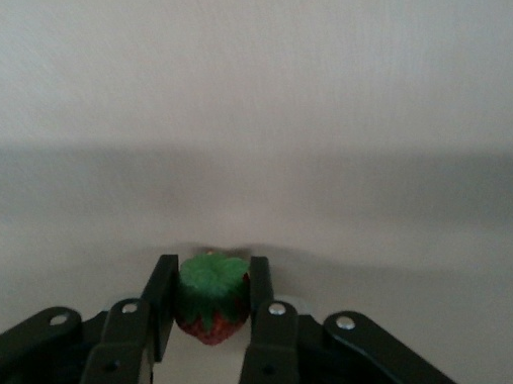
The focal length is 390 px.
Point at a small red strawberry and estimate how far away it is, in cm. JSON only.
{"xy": [212, 292], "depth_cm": 13.6}
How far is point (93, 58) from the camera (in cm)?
16.6
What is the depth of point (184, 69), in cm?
16.6
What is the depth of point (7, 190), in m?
0.171
